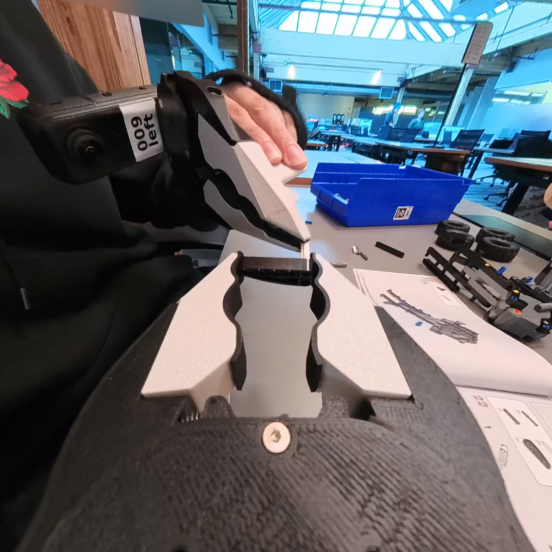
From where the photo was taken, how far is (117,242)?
266 mm

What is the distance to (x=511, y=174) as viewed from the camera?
181.8cm

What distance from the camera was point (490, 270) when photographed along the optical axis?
27.7 centimetres

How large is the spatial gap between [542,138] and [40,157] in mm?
5036

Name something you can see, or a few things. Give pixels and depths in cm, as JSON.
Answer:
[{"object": "small light grey pin", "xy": [305, 249], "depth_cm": 13.1}, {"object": "open instruction booklet", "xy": [448, 343], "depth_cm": 20.3}, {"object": "loose black beam", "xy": [389, 249], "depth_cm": 40.8}, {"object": "black Technic beam", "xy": [274, 270], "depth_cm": 11.9}, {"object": "blue bin", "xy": [388, 194], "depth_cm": 47.1}]

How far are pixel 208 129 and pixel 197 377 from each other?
0.141 metres

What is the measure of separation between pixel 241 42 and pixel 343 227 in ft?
17.359

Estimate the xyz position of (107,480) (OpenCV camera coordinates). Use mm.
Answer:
(-32, 38, 43)

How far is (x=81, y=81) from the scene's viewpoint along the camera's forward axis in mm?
243

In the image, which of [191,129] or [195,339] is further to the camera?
[191,129]

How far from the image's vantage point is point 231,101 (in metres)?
0.156

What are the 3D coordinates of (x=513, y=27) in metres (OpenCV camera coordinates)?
(4.471, -4.682, 4.358)

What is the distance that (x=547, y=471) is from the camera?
0.485 feet

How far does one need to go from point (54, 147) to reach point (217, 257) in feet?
1.121

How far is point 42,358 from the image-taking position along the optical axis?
0.484 ft

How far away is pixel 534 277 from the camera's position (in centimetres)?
36.3

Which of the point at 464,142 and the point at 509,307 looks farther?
the point at 464,142
